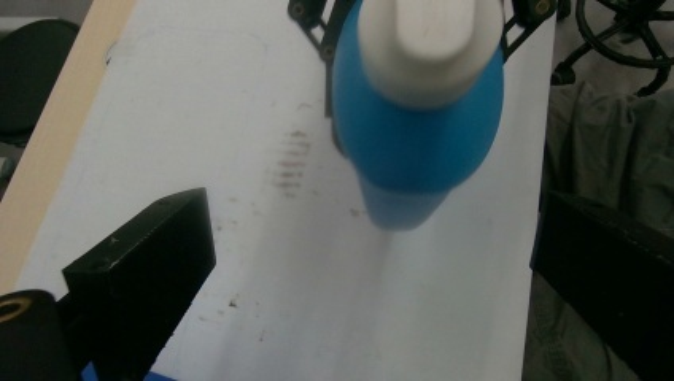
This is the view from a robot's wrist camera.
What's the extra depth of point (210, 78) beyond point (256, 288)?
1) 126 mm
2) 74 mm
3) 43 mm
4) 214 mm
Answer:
2) 74 mm
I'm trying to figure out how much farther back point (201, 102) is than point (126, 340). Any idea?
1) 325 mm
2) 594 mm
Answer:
1) 325 mm
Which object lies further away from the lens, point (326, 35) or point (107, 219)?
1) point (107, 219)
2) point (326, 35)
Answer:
1) point (107, 219)
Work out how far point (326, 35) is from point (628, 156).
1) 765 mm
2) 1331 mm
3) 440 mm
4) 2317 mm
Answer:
3) 440 mm
